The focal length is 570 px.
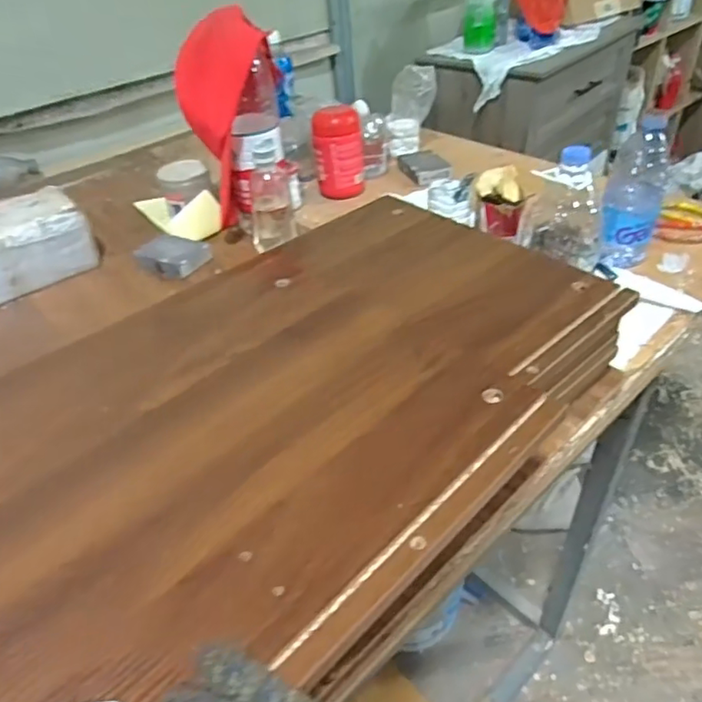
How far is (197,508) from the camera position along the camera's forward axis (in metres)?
0.39

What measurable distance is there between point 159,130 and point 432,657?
142.4 cm

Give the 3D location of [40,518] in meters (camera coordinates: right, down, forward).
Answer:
(-0.214, 0.115, 0.393)

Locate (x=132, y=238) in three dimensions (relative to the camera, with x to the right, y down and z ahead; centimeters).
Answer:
(-38.3, -19.7, 100.0)

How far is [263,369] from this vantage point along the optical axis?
0.50m

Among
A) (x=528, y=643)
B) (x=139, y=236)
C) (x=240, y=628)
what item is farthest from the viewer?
(x=528, y=643)

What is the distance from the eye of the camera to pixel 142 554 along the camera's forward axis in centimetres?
36.0

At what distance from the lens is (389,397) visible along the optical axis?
1.473 feet

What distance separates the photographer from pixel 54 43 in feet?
4.35

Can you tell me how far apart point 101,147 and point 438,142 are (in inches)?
32.35

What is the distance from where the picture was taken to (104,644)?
31.7 centimetres

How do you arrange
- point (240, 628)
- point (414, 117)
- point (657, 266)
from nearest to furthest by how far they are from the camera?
point (240, 628), point (657, 266), point (414, 117)

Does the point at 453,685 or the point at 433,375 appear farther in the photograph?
the point at 453,685

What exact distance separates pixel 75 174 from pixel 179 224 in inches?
23.15

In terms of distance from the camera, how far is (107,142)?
140.3 cm

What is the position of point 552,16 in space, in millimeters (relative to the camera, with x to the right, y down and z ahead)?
(557, -925, 1578)

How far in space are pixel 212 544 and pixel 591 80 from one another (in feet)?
6.35

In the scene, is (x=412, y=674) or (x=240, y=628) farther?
(x=412, y=674)

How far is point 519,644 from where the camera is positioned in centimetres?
125.9

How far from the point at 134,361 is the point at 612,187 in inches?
24.89

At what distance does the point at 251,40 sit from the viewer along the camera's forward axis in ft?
2.55

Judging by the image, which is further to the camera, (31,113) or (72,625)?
(31,113)

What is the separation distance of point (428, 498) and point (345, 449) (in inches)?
2.82
